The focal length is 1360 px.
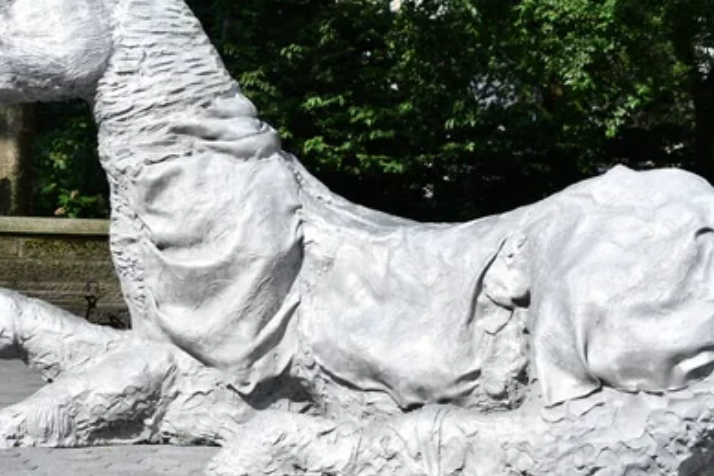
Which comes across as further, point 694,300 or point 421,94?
point 421,94

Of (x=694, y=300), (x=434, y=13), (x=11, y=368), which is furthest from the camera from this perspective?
(x=434, y=13)

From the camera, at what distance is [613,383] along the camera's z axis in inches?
187

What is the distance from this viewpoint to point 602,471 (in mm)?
4723

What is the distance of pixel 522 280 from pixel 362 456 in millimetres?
867

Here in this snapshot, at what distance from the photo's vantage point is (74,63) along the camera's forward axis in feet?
17.8

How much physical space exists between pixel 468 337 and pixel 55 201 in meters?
13.6

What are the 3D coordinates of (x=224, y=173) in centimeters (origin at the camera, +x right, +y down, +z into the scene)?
(-53, -26, 541)

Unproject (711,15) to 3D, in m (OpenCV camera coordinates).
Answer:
(4.02, -2.52, 15.58)

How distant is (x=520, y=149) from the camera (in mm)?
17346

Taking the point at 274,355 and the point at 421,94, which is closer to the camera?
the point at 274,355

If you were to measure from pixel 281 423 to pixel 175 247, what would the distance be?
2.85 feet

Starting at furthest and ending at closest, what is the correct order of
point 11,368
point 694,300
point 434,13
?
point 434,13
point 11,368
point 694,300

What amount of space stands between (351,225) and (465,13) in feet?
26.7

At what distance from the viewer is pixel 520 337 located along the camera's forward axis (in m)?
5.03

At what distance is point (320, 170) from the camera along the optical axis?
17073 mm

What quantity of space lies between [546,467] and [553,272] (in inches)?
26.7

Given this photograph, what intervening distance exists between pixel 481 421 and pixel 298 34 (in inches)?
511

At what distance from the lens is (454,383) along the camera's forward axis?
506cm

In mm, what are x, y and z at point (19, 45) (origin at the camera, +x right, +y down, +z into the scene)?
(-1364, -778, 5436)

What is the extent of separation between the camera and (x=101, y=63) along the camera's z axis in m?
5.46

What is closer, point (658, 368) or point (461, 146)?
point (658, 368)

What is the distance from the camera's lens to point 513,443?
15.8ft
